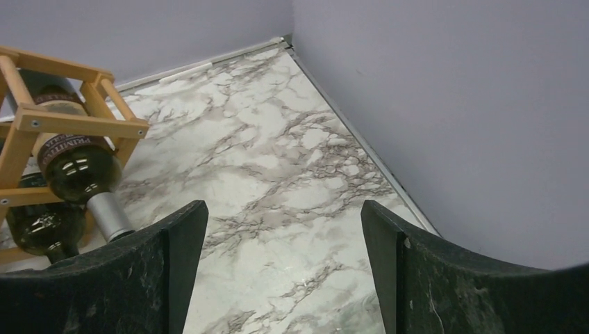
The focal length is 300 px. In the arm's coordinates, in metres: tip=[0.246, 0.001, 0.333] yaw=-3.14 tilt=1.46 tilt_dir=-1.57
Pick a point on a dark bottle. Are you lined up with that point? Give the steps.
Dark bottle: at (78, 163)
Spot straight below the gripper: (288, 311)
Error right in the picture: about -0.229 m
Error up in the picture: about 0.117 m
Picture right, in the arm's axes = (cos(yaw), sin(yaw)) = (cos(-3.14), sin(-3.14)) = (-1.000, -0.002)
Picture up, in the arm's axes = (-sin(yaw), cos(yaw)) = (0.002, -1.000)
Move = error right * picture right + error up * picture up = -0.229 * (-1.000, -0.002) + 0.117 * (0.002, -1.000) = (0.229, -0.117) m
New position = tip + move = (0.246, 0.001) + (0.229, -0.117) = (0.475, -0.116) m
Distance to move = sqrt(0.229^2 + (-0.117)^2) = 0.257 m
Lined up (within 0.02 m)? 0.257 >= 0.02, so no
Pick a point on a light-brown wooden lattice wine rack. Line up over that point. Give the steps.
Light-brown wooden lattice wine rack: at (35, 122)
Spot straight below the gripper: (288, 311)
Error right in the picture: about -0.240 m
Error up in the picture: about 0.125 m
Picture right, in the arm's axes = (cos(yaw), sin(yaw)) = (cos(-3.14), sin(-3.14)) = (-1.000, -0.002)
Picture up, in the arm's axes = (-sin(yaw), cos(yaw)) = (0.002, -1.000)
Move = error right * picture right + error up * picture up = -0.240 * (-1.000, -0.002) + 0.125 * (0.002, -1.000) = (0.240, -0.125) m
New position = tip + move = (0.246, 0.001) + (0.240, -0.125) = (0.486, -0.124) m
Distance to move = sqrt(0.240^2 + (-0.125)^2) = 0.271 m
Lined up before moving (within 0.02 m)? 0.271 >= 0.02, so no
